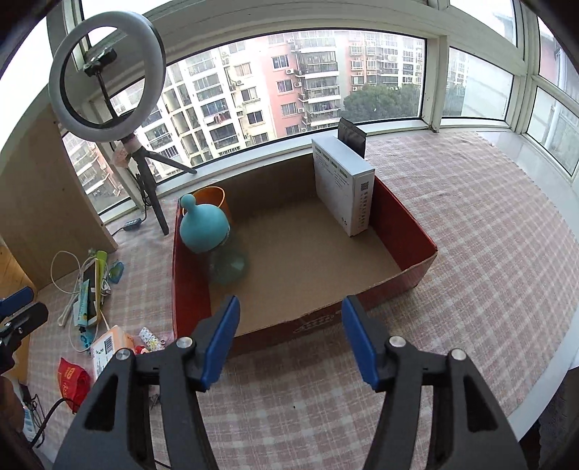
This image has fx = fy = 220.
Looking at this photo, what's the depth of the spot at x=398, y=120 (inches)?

21.5 inches

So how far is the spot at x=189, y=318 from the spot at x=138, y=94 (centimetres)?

48.8 centimetres

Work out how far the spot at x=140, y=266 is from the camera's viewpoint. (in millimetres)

351 millimetres

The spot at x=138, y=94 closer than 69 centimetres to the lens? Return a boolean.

true

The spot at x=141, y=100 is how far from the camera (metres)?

0.229 metres

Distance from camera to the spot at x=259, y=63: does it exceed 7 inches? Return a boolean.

true

